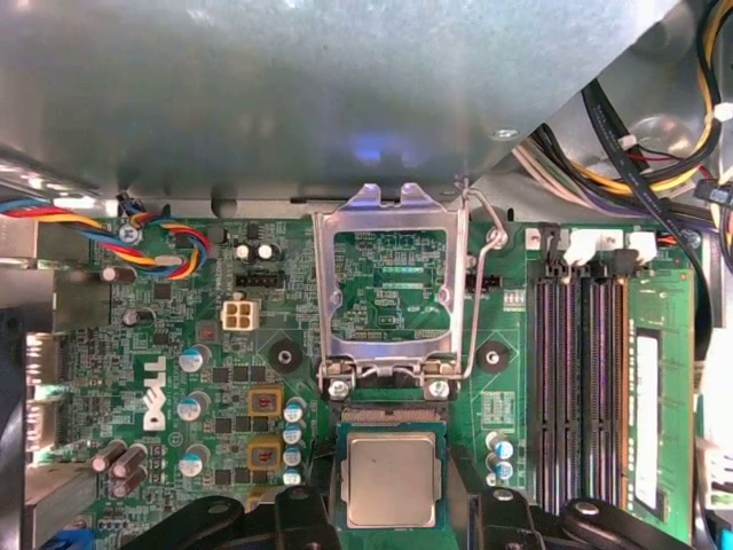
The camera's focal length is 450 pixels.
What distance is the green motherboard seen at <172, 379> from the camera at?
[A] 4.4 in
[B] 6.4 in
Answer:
[B] 6.4 in
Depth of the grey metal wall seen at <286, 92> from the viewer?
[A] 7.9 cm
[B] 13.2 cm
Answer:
[A] 7.9 cm
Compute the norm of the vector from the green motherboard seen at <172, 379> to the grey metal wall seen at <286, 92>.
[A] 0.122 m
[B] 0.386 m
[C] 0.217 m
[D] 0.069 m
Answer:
[A] 0.122 m
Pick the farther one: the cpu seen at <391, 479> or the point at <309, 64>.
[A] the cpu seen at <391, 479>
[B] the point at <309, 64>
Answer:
[A] the cpu seen at <391, 479>
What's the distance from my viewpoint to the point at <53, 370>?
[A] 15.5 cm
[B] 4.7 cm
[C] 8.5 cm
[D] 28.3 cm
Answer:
[A] 15.5 cm
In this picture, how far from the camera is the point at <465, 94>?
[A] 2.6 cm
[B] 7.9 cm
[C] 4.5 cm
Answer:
[B] 7.9 cm
